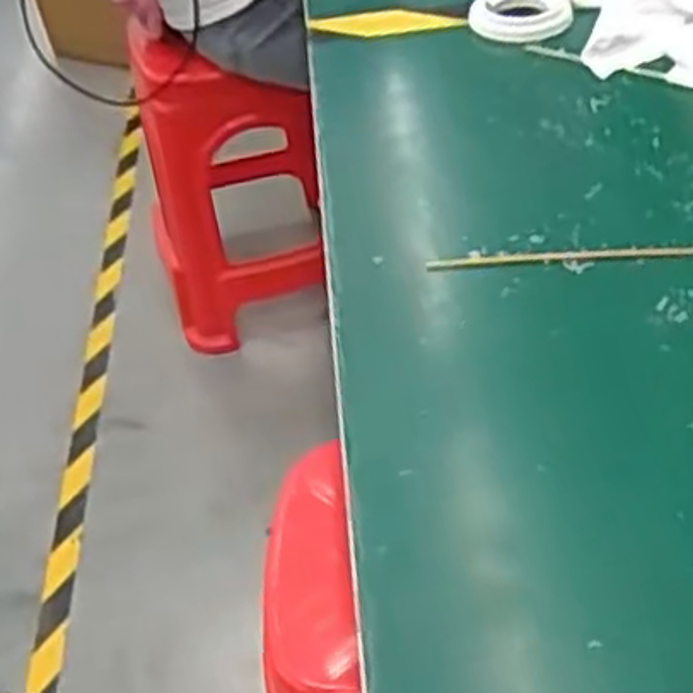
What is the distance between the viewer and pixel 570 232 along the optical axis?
57.6 centimetres

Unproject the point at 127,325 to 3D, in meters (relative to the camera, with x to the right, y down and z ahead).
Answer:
(-0.378, -0.030, 1.935)

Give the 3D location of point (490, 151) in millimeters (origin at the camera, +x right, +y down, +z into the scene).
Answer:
(92, -120, 664)

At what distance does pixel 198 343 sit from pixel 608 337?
1.425 m

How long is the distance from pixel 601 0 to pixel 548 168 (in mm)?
227

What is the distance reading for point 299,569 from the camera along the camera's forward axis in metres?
0.812

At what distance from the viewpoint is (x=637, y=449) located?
440 mm

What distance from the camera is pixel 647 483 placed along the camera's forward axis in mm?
424

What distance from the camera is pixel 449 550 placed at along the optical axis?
1.349 ft

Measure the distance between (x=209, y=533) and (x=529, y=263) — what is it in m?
1.150

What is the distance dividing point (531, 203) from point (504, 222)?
2.4cm

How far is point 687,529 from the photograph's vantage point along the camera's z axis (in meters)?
0.399

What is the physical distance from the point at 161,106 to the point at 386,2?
32.39 inches

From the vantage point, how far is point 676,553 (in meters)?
0.390

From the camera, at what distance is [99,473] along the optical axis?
5.531 ft

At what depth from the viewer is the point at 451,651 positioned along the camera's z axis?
1.215 ft

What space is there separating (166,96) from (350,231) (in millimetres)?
1106

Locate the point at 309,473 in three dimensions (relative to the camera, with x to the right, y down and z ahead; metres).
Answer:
(-0.030, 0.111, 0.910)
